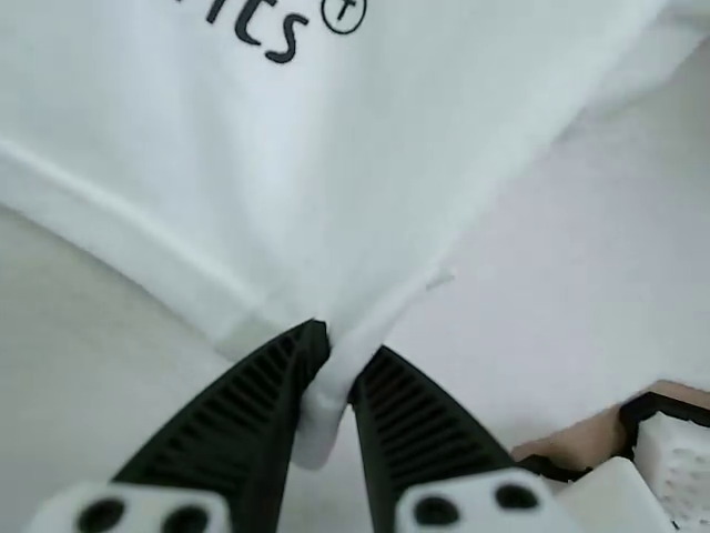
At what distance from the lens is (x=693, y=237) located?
0.18m

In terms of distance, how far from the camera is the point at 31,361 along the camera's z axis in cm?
19.1

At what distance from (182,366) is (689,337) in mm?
199

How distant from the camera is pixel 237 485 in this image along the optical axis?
3.19 inches

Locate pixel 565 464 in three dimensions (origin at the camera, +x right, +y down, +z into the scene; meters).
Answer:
(0.095, 0.089, 0.227)

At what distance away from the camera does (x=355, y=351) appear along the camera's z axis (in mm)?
122

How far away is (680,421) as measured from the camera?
0.684 feet

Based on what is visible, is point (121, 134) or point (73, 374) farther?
point (73, 374)

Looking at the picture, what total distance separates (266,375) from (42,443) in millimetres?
157

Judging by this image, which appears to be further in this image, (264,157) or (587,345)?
(587,345)

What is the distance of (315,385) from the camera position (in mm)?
120

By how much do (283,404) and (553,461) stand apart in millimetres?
171

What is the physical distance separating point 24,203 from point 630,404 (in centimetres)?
23.9

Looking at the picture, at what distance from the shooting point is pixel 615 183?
0.554 ft

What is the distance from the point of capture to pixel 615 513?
0.18 m

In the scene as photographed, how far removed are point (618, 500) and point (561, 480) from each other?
0.04 metres

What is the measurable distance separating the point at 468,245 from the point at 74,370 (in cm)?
15.6

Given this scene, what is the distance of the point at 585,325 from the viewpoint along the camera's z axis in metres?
0.19

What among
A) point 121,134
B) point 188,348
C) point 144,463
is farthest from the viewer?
point 188,348

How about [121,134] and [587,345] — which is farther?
[587,345]

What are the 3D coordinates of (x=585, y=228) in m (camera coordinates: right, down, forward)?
(0.080, -0.014, 0.176)

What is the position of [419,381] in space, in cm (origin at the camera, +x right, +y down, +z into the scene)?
(1.4, 2.5, 10.8)

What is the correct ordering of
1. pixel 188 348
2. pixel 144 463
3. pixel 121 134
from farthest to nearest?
pixel 188 348 > pixel 121 134 > pixel 144 463
